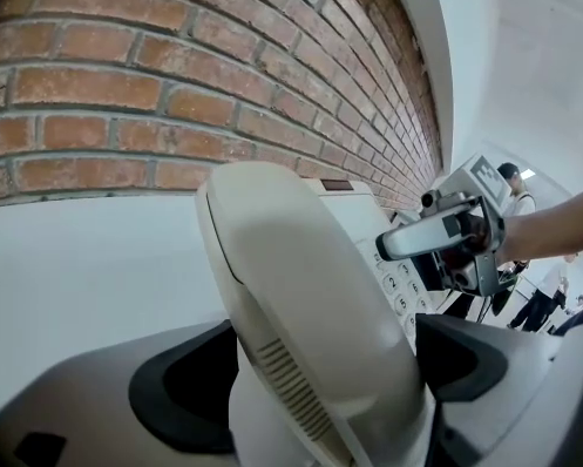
1. Checking: how far is point (385,204) from point (378,103) (millimetres)? No need to be exact.
The distance is about 683 millimeters.
2. What's the distance from my viewpoint to point (385,204) (millimetres)? No need to be exact.
Looks like 1010 millimeters.
3. Say the depth of point (194,180). Report lengths in millimetres. No need to be exact.
The camera is 306 millimeters from point (194,180).
4. Find the distance between point (195,89) and the camera. Report lengths in millimetres. No need to be exact.
Approximately 219 millimeters.
5. Would you say point (269,112) or point (378,103) is farther from the camera?
Looks like point (378,103).
6. Estimate the camera's range to point (192,134). Report lengths in millimetres. No need to be exact.
Close to 260 millimeters.
